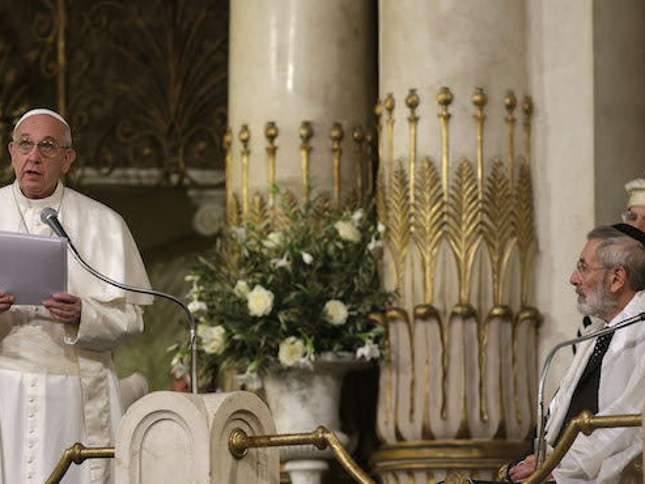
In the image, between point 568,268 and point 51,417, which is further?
point 568,268

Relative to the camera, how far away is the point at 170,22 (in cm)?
2280

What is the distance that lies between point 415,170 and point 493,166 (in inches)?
14.6

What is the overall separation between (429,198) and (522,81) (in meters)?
0.80

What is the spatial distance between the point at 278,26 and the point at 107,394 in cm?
463

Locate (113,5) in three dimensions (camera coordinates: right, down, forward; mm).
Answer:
(-1395, -1573, 22999)

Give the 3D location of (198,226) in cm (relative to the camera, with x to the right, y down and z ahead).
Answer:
(-87, -11, 2422)

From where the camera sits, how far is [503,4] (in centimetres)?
1650

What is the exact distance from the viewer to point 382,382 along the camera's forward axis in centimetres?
1624

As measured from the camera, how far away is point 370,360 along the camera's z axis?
16364 mm

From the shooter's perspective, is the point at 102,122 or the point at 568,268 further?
the point at 102,122

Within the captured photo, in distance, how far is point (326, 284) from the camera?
16.2 metres

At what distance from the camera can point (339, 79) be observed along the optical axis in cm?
1736

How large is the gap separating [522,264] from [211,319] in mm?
1530

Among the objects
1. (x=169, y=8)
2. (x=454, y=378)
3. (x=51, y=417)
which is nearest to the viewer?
(x=51, y=417)

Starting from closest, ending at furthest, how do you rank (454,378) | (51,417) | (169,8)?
(51,417)
(454,378)
(169,8)

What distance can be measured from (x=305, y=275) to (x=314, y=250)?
14 cm

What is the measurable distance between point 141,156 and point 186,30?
0.88m

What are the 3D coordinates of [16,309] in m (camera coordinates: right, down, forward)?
(-1.15, 0.25, 12.94)

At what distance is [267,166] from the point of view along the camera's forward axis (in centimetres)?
1722

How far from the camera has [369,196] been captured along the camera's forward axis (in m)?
17.4

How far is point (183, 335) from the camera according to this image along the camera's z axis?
23864 mm

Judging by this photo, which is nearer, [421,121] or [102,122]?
[421,121]
